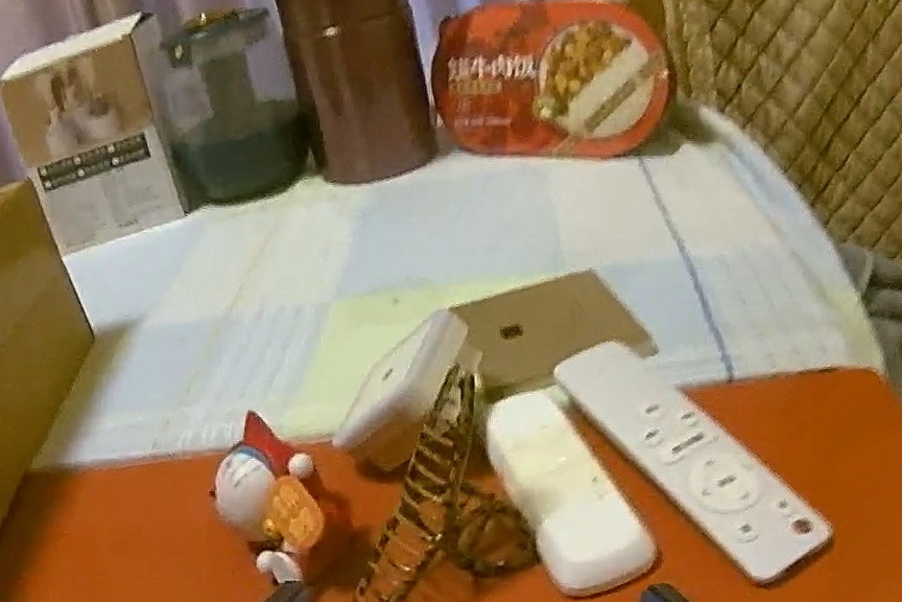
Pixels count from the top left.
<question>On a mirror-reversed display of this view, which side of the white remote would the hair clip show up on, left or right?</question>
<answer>right</answer>
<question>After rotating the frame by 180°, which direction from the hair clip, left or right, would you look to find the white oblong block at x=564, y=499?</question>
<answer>left</answer>
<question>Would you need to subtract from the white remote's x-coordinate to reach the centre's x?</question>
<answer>yes</answer>
